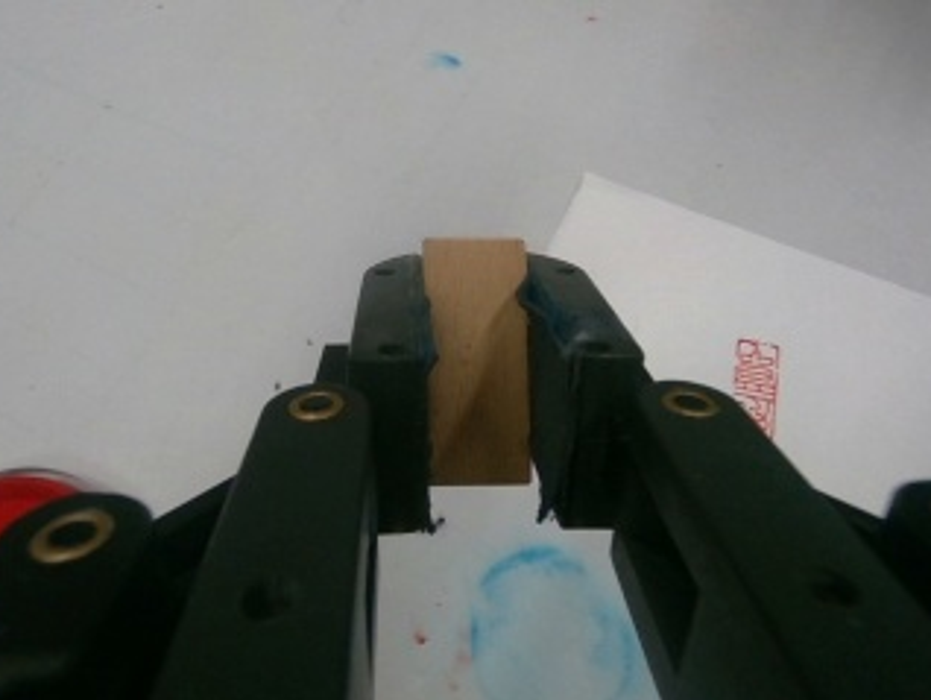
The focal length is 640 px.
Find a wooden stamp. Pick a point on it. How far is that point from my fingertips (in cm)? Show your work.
Where the fingertips would meet: at (464, 324), depth ~ 10.8 cm
Wooden stamp: at (478, 361), depth ~ 10.3 cm
Forward = object depth - fingertip depth = 10.3 - 10.8 = -0.5 cm
Right of the fingertips ~ 0.2 cm
Down from the fingertips ~ 0.6 cm
Straight-line distance = sqrt(forward**2 + right**2 + down**2) = sqrt((-0.5)**2 + 0.2**2 + 0.6**2) = 0.8 cm
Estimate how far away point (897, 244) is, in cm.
20.9
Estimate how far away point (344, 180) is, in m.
0.235
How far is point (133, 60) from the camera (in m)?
0.262
